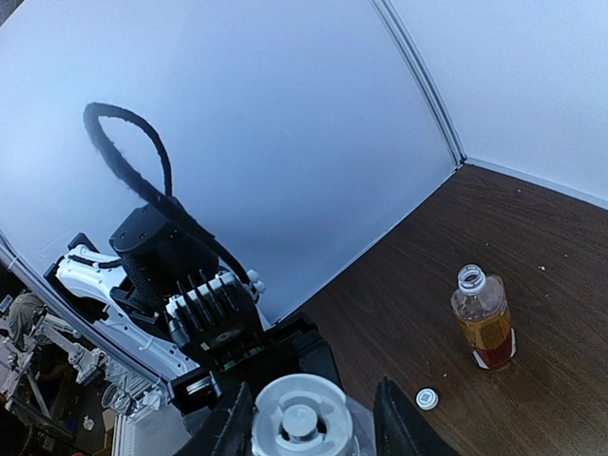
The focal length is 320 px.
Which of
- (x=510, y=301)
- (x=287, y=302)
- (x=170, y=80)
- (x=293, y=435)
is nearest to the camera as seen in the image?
(x=293, y=435)

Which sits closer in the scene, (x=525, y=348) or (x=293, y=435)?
(x=293, y=435)

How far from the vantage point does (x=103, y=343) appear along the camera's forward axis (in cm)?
64.5

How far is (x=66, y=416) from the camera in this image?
2411 millimetres

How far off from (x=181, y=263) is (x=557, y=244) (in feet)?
1.839

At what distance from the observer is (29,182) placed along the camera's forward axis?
1.607ft

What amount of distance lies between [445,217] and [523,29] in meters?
0.419

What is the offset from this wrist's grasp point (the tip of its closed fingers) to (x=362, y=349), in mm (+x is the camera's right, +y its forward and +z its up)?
(94, 453, -166)

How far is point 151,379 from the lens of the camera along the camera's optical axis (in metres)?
0.722

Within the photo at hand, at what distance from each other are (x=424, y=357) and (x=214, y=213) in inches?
19.10

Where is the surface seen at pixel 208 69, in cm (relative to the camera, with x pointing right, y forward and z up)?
(-19.4, 55.5, 30.3)

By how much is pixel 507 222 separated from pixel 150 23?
0.790 metres

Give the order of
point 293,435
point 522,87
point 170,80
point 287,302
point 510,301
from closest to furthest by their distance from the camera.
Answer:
1. point 293,435
2. point 510,301
3. point 522,87
4. point 170,80
5. point 287,302

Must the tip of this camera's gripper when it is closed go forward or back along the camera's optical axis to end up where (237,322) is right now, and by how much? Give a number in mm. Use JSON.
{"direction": "forward", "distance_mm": 31}

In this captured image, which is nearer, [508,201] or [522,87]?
[522,87]

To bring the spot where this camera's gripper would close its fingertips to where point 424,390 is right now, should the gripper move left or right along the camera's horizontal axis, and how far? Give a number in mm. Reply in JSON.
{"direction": "right", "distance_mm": 166}

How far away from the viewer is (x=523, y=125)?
522 mm

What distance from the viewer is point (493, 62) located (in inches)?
19.11

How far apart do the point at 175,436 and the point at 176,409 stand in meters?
0.080

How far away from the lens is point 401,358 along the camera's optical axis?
19.01 inches

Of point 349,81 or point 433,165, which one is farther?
point 433,165

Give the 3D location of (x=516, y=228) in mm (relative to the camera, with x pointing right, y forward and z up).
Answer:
(389, 519, -4)

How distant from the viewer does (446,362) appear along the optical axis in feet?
1.410

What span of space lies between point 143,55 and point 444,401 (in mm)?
776

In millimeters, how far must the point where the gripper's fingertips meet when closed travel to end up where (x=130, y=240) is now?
162

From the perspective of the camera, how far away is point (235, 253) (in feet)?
2.279

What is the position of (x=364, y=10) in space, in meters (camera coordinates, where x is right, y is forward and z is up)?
(0.125, 0.609, 0.485)
